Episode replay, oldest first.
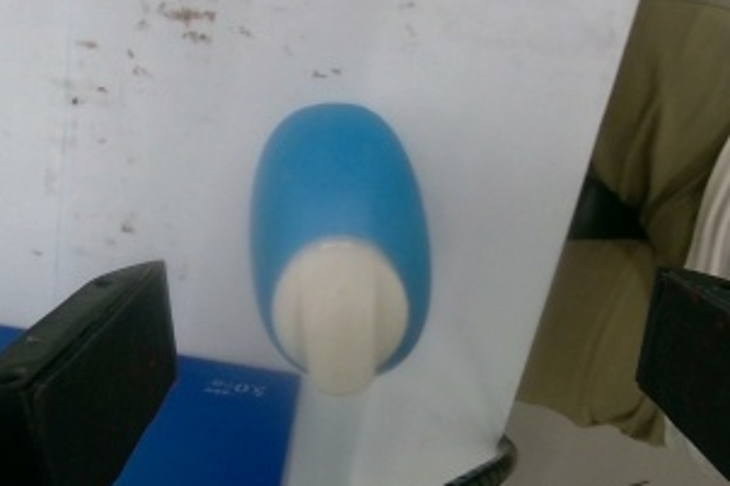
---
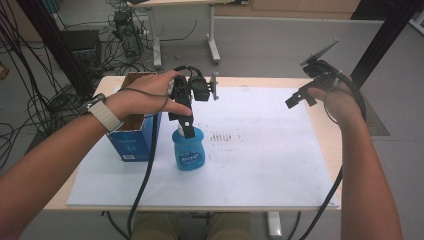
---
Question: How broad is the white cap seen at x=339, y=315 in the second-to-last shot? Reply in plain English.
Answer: Probably around 34 mm.

